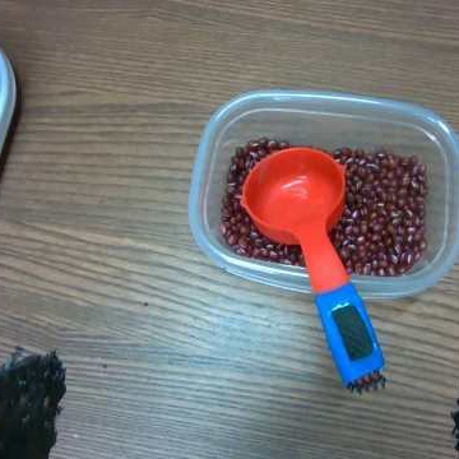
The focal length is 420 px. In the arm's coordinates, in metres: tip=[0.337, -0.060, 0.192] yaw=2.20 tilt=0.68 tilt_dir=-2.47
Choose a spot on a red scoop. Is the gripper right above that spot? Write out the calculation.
Red scoop: pixel (293, 184)
Where the gripper would land: (279, 348)
Error right in the picture ≈ 0.011 m
Error up in the picture ≈ 0.110 m
Picture right, in the arm's axes = (cos(yaw), sin(yaw)) = (cos(2.20), sin(2.20)) = (-0.589, 0.808)
Picture up, in the arm's axes = (-sin(yaw), cos(yaw)) = (-0.808, -0.589)
Move = error right * picture right + error up * picture up = 0.011 * (-0.589, 0.808) + 0.110 * (-0.808, -0.589) = (-0.095, -0.056) m
New position = tip + move = (0.337, -0.060) + (-0.095, -0.056) = (0.242, -0.116) m
Distance to move = sqrt((-0.095)^2 + (-0.056)^2) = 0.110 m
Lined up (within 0.02 m)? 0.110 >= 0.02, so no
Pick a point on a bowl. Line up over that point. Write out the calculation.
Bowl: pixel (325, 120)
Where the gripper would land: (279, 348)
Error right in the picture ≈ 0.032 m
Error up in the picture ≈ 0.145 m
Picture right, in the arm's axes = (cos(yaw), sin(yaw)) = (cos(2.20), sin(2.20)) = (-0.589, 0.808)
Picture up, in the arm's axes = (-sin(yaw), cos(yaw)) = (-0.808, -0.589)
Move = error right * picture right + error up * picture up = 0.032 * (-0.589, 0.808) + 0.145 * (-0.808, -0.589) = (-0.136, -0.060) m
New position = tip + move = (0.337, -0.060) + (-0.136, -0.060) = (0.201, -0.120) m
Distance to move = sqrt((-0.136)^2 + (-0.060)^2) = 0.149 m
Already lined up (within 0.02 m)? 0.149 >= 0.02, so no
